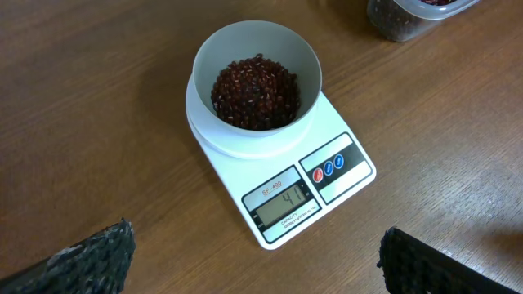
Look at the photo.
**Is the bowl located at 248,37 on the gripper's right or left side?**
left

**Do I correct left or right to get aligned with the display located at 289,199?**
right

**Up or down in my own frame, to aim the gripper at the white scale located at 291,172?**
down

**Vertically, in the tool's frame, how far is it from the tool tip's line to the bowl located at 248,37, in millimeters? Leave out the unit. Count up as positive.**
+53

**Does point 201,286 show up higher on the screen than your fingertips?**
no

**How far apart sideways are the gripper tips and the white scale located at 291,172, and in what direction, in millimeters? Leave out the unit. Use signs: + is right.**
+32

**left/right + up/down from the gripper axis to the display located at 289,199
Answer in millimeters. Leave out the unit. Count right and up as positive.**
(+30, -99)

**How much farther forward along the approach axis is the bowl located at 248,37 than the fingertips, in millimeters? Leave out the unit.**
227

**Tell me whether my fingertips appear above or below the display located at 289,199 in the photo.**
below

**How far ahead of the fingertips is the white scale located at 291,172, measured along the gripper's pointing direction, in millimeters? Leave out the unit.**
173

